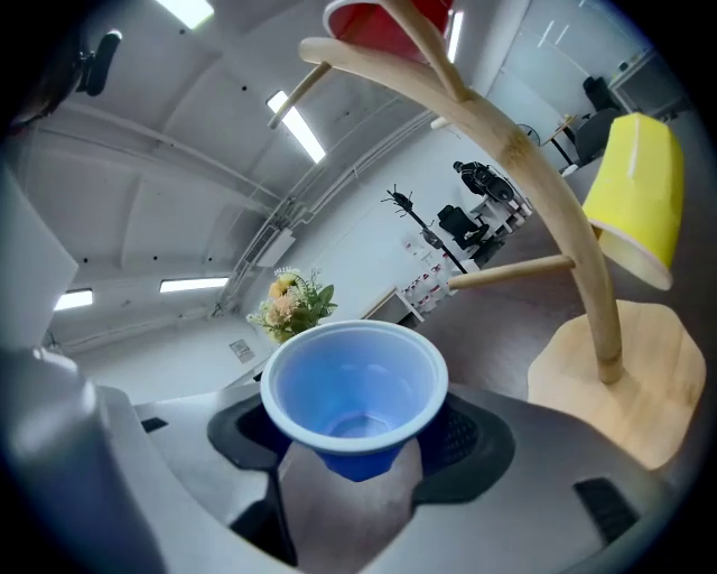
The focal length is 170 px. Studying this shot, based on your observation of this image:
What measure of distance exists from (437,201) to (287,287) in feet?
11.350

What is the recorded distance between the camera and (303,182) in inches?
107.76

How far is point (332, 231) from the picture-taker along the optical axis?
130.56 inches

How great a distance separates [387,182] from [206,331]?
4.872 metres

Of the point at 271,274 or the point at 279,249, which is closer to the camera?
the point at 279,249

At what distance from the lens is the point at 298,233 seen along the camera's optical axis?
3.474 m

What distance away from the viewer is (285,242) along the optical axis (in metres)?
3.122

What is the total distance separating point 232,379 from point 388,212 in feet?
14.763

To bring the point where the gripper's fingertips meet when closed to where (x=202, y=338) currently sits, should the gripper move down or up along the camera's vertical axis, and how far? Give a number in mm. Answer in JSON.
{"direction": "down", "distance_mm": 852}

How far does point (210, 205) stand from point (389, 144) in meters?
3.177

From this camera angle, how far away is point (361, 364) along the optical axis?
94 mm

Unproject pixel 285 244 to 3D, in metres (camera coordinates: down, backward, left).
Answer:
(-0.987, -3.186, 1.461)

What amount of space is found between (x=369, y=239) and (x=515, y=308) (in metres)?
3.155

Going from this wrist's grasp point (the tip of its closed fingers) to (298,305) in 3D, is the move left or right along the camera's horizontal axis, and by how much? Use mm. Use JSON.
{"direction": "left", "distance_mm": 92}

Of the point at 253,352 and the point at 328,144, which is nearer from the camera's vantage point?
the point at 328,144

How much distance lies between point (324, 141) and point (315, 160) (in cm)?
117.2

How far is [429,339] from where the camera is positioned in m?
0.376

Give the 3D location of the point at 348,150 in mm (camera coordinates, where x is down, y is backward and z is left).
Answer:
(-2935, -2865, 181)

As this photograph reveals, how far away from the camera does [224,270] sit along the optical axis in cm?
295.9

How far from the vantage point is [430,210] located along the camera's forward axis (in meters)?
2.853

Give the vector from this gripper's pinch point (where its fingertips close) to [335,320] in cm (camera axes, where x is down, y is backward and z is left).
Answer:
(48.9, -336.8, 45.6)

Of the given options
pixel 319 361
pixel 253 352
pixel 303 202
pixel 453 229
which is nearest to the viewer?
pixel 319 361

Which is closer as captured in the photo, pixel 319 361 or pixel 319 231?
pixel 319 361

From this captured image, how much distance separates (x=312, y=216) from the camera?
9.901 ft

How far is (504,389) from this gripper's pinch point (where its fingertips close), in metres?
0.174

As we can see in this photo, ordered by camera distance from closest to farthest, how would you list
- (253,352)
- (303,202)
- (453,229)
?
(453,229), (303,202), (253,352)

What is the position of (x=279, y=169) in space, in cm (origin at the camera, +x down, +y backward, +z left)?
(-213.5, -238.0, 134.4)
